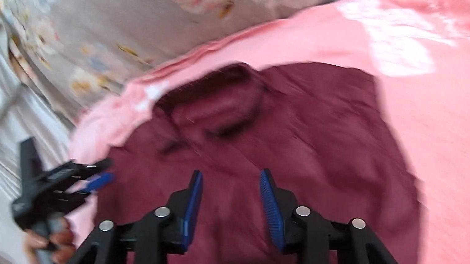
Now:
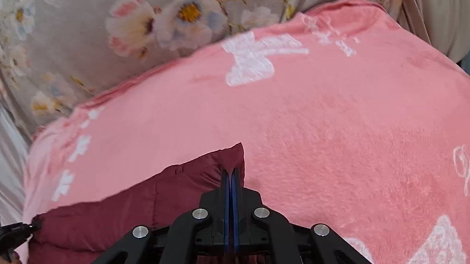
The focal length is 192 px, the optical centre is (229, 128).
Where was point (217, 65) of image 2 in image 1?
[347, 36]
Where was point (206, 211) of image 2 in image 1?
on the gripper
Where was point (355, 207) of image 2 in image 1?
out of view
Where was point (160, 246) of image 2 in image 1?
on the gripper
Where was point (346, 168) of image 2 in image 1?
out of view
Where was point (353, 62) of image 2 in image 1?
out of view
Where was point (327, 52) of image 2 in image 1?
[468, 50]
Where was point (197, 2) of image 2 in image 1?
out of view
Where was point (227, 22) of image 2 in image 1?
out of view
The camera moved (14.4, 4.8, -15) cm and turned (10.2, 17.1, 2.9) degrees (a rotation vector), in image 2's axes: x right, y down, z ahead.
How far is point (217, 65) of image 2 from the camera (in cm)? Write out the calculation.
Match in image 1: (347, 36)
Lens distortion: too large to triangulate
Estimated depth: about 49.0 cm
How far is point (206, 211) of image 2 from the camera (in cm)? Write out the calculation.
Match in image 1: it moves with the camera, so can't triangulate
Estimated depth: about 7.8 cm
